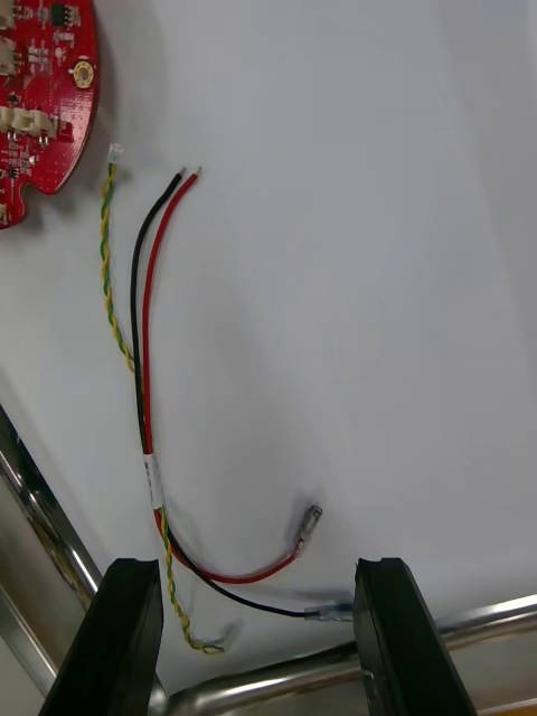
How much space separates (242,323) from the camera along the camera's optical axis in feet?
0.50

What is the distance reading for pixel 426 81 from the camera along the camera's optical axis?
5.04 inches

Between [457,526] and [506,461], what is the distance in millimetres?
32

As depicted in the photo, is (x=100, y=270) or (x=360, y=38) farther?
(x=100, y=270)

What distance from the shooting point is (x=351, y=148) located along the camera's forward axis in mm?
134

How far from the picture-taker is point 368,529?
0.17m

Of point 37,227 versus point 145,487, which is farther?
point 145,487

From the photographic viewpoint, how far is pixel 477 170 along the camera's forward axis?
13.4 centimetres

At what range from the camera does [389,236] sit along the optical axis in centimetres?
14.1

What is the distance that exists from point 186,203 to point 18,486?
0.401 feet

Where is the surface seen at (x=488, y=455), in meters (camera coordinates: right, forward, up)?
(0.084, 0.160, -0.036)

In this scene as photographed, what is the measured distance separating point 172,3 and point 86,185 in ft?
0.19

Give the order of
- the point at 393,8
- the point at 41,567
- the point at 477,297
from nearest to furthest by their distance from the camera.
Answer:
the point at 393,8
the point at 477,297
the point at 41,567

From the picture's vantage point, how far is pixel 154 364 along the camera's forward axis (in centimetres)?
15.7

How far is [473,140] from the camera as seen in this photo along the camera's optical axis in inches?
5.19

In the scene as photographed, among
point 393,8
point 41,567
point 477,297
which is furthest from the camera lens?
point 41,567

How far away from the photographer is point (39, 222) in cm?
14.6

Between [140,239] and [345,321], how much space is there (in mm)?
73

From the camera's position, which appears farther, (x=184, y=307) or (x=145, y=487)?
(x=145, y=487)

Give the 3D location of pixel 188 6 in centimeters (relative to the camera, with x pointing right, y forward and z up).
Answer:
(-2.0, 12.6, 10.2)

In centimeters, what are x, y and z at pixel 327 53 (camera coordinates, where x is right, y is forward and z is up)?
(2.0, 12.7, 8.9)

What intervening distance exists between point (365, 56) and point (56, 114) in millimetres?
90

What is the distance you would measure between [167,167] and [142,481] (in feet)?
0.38
